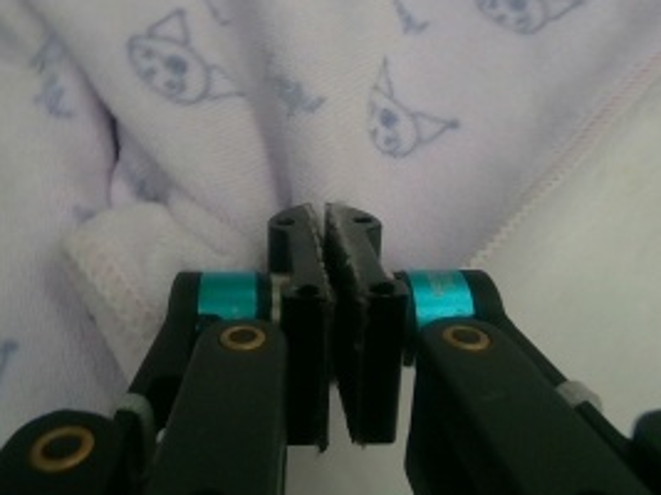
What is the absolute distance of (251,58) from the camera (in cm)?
13.0

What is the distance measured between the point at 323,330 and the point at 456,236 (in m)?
0.049

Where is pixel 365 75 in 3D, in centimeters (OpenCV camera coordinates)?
(0.8, -4.2, 13.1)

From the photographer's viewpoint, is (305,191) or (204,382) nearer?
(204,382)

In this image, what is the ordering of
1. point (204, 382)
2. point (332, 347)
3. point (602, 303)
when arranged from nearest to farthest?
point (204, 382)
point (332, 347)
point (602, 303)

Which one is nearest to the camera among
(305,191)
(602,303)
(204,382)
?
(204,382)

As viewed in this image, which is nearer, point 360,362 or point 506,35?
point 360,362

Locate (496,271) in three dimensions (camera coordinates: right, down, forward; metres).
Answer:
(0.036, 0.005, 0.125)

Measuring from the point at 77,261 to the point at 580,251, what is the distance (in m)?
0.114

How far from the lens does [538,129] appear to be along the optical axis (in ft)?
0.436

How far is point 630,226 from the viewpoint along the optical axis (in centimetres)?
14.0

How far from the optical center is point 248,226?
10.9cm

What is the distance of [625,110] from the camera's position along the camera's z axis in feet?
0.491

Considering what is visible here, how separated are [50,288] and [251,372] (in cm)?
5.6

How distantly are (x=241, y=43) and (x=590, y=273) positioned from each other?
4.00 inches

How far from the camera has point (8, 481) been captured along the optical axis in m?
0.049

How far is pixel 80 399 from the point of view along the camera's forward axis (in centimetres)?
9.3

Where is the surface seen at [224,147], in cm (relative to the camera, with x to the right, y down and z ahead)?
(-2.4, -2.2, 11.6)

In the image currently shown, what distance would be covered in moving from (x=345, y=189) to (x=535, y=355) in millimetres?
52

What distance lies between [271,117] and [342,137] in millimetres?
17

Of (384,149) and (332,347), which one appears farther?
(384,149)

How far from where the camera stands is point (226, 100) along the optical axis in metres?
0.122

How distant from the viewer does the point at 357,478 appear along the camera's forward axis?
0.116 meters
